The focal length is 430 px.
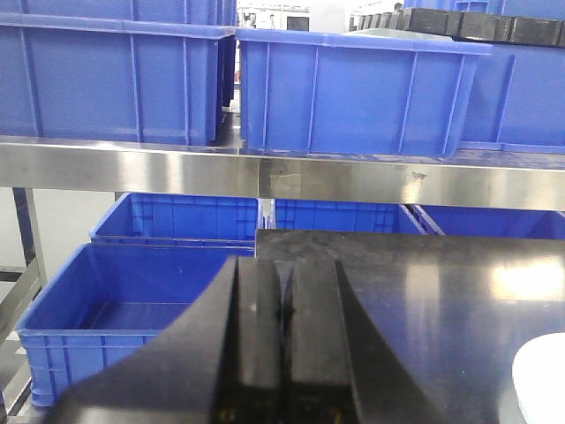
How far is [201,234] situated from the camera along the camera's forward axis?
4.426 ft

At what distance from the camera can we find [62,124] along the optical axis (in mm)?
578

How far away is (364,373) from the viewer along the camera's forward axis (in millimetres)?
74

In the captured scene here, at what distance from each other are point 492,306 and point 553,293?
8.8 centimetres

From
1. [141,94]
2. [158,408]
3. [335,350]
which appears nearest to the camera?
[158,408]

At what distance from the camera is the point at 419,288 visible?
1.586ft

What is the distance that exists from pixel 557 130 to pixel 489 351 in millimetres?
473

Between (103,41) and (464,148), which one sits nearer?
(103,41)

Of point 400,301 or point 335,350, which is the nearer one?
point 335,350

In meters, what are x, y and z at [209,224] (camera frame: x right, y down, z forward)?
(-0.192, 0.098, 1.339)

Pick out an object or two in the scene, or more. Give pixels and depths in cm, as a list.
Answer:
- shelf [282, 172]: 57.0 cm
- blue crates [353, 88]: 58.9 cm

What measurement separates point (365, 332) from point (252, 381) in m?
0.03

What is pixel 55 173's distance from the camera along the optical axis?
55.6cm

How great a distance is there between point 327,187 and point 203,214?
80.5cm

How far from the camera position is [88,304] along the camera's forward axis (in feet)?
3.33

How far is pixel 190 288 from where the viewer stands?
1072mm

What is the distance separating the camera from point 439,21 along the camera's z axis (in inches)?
26.58

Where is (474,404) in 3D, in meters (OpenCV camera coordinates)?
(0.156, 0.163, 0.337)
